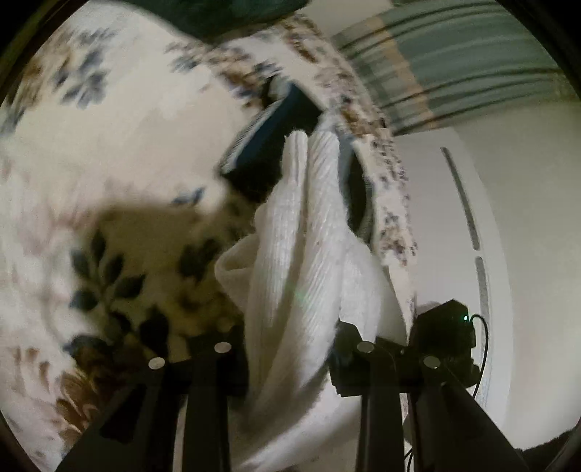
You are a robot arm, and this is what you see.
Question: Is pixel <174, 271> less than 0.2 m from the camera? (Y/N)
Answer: Y

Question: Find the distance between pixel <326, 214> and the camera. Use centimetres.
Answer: ~9.1 cm

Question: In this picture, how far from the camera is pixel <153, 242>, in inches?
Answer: ~5.9 in

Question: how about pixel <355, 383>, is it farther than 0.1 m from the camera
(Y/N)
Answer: N

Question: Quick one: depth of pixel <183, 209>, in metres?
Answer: ~0.176 m

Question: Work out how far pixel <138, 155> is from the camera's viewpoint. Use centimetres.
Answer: ~14.4 cm

